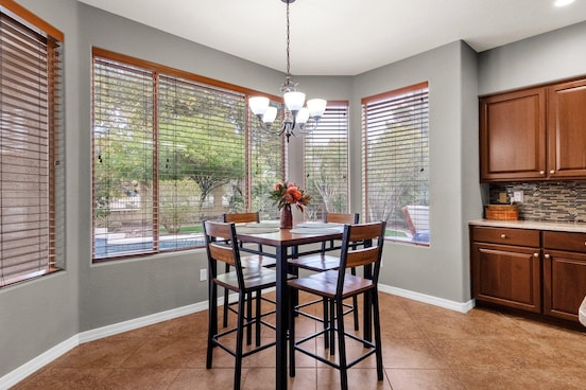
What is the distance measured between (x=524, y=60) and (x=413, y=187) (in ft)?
5.15

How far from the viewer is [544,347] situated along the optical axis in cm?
246

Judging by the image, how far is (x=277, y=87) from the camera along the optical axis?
13.3 ft

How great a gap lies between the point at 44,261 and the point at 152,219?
820 millimetres

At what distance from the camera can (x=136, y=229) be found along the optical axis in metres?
2.99

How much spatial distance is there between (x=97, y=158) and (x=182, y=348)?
1.61 m

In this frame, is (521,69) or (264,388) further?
(521,69)

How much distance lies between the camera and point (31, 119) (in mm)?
2375

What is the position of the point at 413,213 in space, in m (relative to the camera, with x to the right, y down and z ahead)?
(1.32, 0.20, 3.69)

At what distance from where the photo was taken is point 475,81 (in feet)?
11.2

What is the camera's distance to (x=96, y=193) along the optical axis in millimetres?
2792

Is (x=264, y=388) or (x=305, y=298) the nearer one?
(x=264, y=388)

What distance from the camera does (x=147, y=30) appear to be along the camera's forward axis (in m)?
3.03

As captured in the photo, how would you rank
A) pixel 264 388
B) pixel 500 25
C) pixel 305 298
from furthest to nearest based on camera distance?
1. pixel 305 298
2. pixel 500 25
3. pixel 264 388

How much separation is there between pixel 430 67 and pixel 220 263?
2.91m

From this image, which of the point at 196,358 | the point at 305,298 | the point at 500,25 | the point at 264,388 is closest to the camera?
the point at 264,388

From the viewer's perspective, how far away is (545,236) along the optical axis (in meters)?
2.84

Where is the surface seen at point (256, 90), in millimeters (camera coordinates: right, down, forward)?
(-402, -1165, 3843)

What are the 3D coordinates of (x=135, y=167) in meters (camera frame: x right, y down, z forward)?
(-1.33, -0.23, 2.98)

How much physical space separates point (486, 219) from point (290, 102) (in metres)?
2.46

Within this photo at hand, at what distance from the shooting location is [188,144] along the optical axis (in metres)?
3.30

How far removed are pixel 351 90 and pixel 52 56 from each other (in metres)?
2.99

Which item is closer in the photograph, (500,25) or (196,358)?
(196,358)
